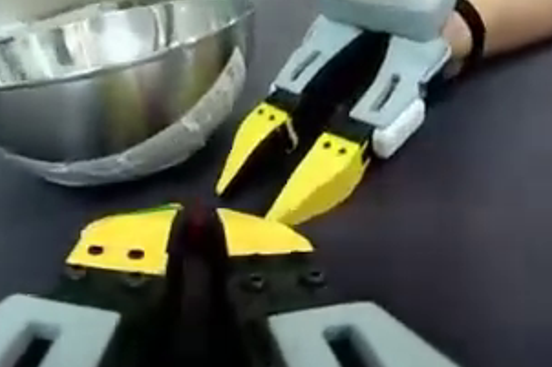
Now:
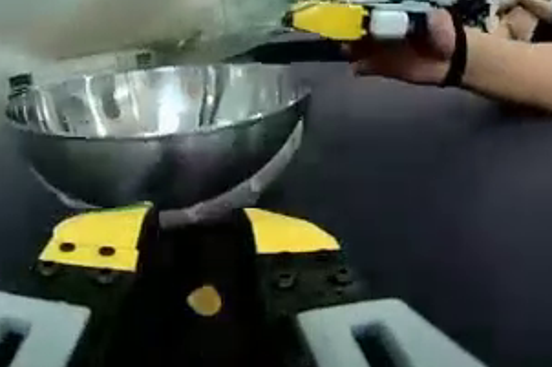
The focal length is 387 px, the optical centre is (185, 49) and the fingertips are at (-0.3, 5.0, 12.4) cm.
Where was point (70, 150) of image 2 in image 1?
[7, 100]
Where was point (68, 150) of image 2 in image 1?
[5, 100]
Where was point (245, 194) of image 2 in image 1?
[182, 135]
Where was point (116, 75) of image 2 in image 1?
[67, 25]
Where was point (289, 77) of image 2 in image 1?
[235, 2]
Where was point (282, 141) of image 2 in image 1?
[218, 71]
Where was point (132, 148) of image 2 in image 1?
[68, 90]
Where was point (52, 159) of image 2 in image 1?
out of view
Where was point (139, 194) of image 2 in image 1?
[87, 144]
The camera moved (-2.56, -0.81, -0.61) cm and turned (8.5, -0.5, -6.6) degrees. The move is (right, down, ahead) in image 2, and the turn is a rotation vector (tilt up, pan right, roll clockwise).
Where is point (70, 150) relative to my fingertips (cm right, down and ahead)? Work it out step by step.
Match in image 1: (7, 100)
Lens distortion: too large to triangulate
Depth by eye ≈ 17.3 cm
Right of the camera ≈ -5.4 cm
Down from the camera ≈ 4.8 cm
Offset = (right, down, depth) - fingertips = (-5.4, 4.8, 17.3) - (-0.3, 5.0, 12.4) = (-5.1, -0.2, 4.9) cm
Would closing now pinch that exact spot? no
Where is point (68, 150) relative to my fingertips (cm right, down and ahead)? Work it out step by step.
Match in image 1: (5, 100)
Lens distortion: too large to triangulate
Depth by eye ≈ 17.3 cm
Right of the camera ≈ -5.5 cm
Down from the camera ≈ 4.8 cm
Offset = (right, down, depth) - fingertips = (-5.5, 4.8, 17.3) - (-0.3, 5.0, 12.4) = (-5.2, -0.2, 4.9) cm
Would closing now pinch that exact spot? no
